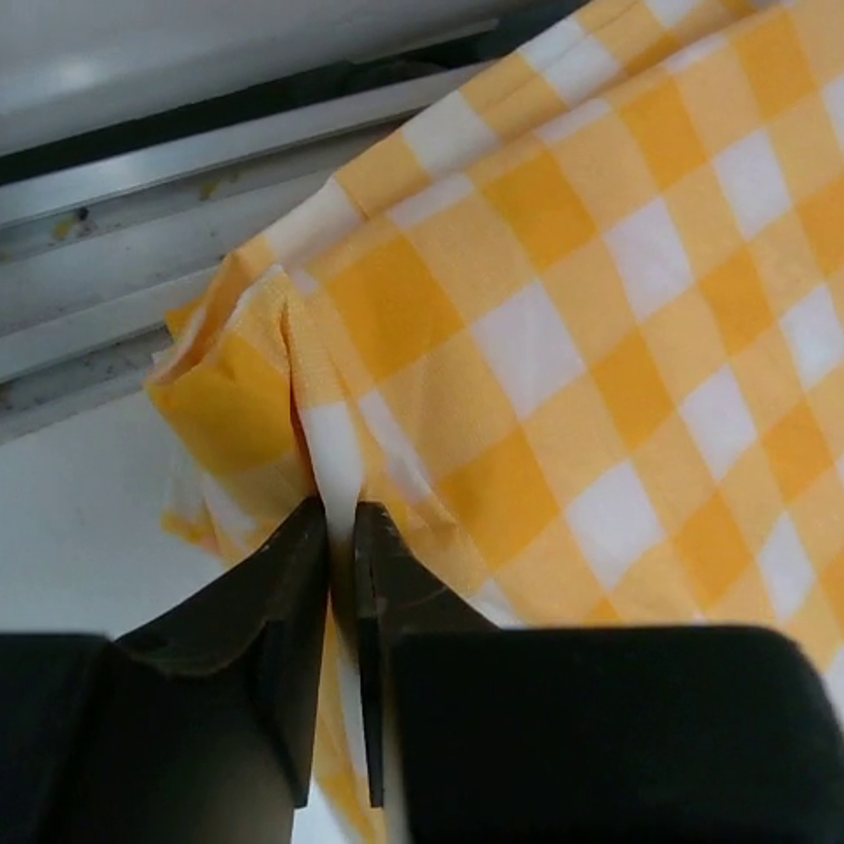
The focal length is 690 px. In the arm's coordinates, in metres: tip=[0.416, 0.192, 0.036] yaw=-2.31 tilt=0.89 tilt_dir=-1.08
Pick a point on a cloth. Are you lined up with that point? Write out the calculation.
Cloth: pixel (603, 324)
Where the gripper would land if lowered vertically: (347, 504)
Gap right in the image ≈ 0.071 m
Gap up in the image ≈ 0.042 m
Image right, in the arm's axes = (cos(yaw), sin(yaw)) = (cos(-2.31), sin(-2.31)) = (-0.674, -0.739)
Image up, in the arm's axes = (-sin(yaw), cos(yaw)) = (0.739, -0.674)
Move = gap right × image right + gap up × image up = 0.071 × (-0.674, -0.739) + 0.042 × (0.739, -0.674) = (-0.017, -0.081) m
New position = tip + move = (0.416, 0.192) + (-0.017, -0.081) = (0.399, 0.111) m
Distance to move = √((-0.017)² + (-0.081)²) = 0.083 m
Lined up (within 0.02 m)? 0.083 ≥ 0.02, so no
